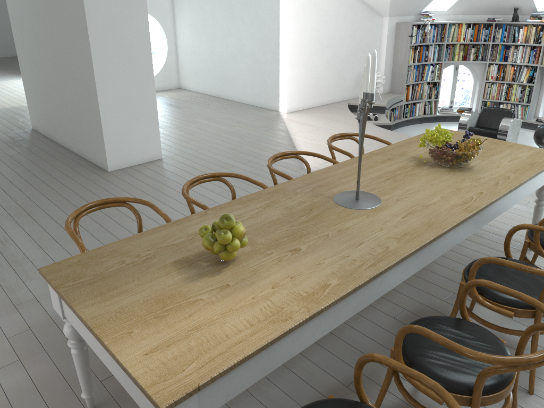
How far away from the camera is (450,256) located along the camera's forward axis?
11.9ft

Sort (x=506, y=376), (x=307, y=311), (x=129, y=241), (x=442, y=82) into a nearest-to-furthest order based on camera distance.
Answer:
(x=307, y=311), (x=506, y=376), (x=129, y=241), (x=442, y=82)

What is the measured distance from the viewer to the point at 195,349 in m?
1.54

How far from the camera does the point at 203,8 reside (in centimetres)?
901

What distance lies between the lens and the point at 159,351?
1.54 meters

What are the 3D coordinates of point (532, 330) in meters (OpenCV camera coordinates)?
(1.05, 0.57, 1.90)

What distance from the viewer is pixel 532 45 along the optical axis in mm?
9454

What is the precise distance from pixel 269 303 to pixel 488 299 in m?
1.26

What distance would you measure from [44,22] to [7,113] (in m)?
3.14

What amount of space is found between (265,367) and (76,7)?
456 centimetres

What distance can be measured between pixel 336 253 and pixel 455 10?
357 inches

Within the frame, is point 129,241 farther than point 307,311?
Yes

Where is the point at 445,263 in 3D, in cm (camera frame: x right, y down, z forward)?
(131, 55, 355)

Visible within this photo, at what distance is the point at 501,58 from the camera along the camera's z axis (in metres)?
9.60

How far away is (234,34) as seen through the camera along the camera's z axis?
336 inches

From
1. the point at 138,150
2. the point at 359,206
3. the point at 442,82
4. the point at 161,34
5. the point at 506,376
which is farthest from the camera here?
the point at 442,82

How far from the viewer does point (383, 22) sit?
9.17 m

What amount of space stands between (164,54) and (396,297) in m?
8.34

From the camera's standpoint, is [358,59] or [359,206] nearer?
[359,206]

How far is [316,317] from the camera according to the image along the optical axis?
71.2 inches

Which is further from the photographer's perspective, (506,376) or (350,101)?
(350,101)

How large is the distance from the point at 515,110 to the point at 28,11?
354 inches

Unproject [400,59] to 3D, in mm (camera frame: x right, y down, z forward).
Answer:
(2566, -2602, 9418)
